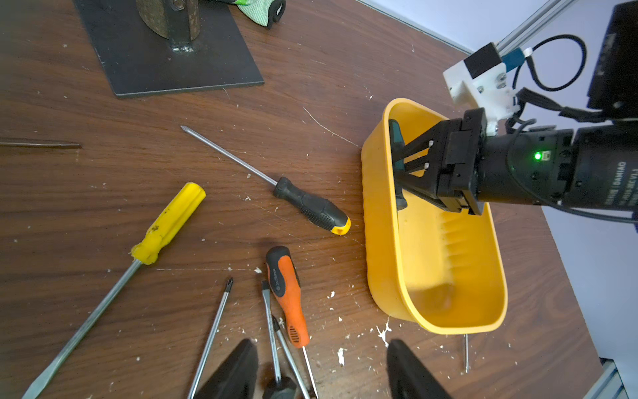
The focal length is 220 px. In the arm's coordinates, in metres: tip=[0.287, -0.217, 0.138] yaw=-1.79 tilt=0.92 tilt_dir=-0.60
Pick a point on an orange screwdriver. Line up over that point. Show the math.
Orange screwdriver: pixel (282, 272)
Going straight down, the gripper lands at: (257, 323)
Error right in the image ≈ 0.012 m
Error up in the image ≈ 0.039 m
Image right, in the arm's axes = (cos(yaw), sin(yaw)) = (cos(-1.79), sin(-1.79)) = (-0.217, -0.976)
Image up, in the arm's axes = (-sin(yaw), cos(yaw)) = (0.976, -0.217)
Move = error right * image right + error up * image up = 0.012 * (-0.217, -0.976) + 0.039 * (0.976, -0.217) = (0.035, -0.020) m
Target = tip + move = (0.287, -0.217) + (0.035, -0.020) = (0.322, -0.237) m
Distance to move = sqrt(0.035^2 + (-0.020)^2) = 0.040 m
Lined up before moving (within 0.02 m)? 0.040 >= 0.02, so no
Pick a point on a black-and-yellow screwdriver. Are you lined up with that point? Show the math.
Black-and-yellow screwdriver: pixel (326, 216)
Going straight down, the gripper lands at: (257, 323)
Error right in the image ≈ 0.056 m
Error up in the image ≈ 0.093 m
Image right, in the arm's axes = (cos(yaw), sin(yaw)) = (cos(-1.79), sin(-1.79)) = (-0.217, -0.976)
Image up, in the arm's axes = (-sin(yaw), cos(yaw)) = (0.976, -0.217)
Move = error right * image right + error up * image up = 0.056 * (-0.217, -0.976) + 0.093 * (0.976, -0.217) = (0.079, -0.075) m
Target = tip + move = (0.287, -0.217) + (0.079, -0.075) = (0.366, -0.292) m
Distance to move = sqrt(0.079^2 + (-0.075)^2) = 0.109 m
Lined up (within 0.02 m)? 0.109 >= 0.02, so no
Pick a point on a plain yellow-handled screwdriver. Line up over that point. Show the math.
Plain yellow-handled screwdriver: pixel (164, 227)
Going straight down, the gripper lands at: (257, 323)
Error right in the image ≈ -0.081 m
Error up in the image ≈ 0.066 m
Image right, in the arm's axes = (cos(yaw), sin(yaw)) = (cos(-1.79), sin(-1.79)) = (-0.217, -0.976)
Image up, in the arm's axes = (-sin(yaw), cos(yaw)) = (0.976, -0.217)
Move = error right * image right + error up * image up = -0.081 * (-0.217, -0.976) + 0.066 * (0.976, -0.217) = (0.082, 0.065) m
Target = tip + move = (0.287, -0.217) + (0.082, 0.065) = (0.369, -0.152) m
Distance to move = sqrt(0.082^2 + 0.065^2) = 0.105 m
Lined up before moving (within 0.02 m)? 0.105 >= 0.02, so no
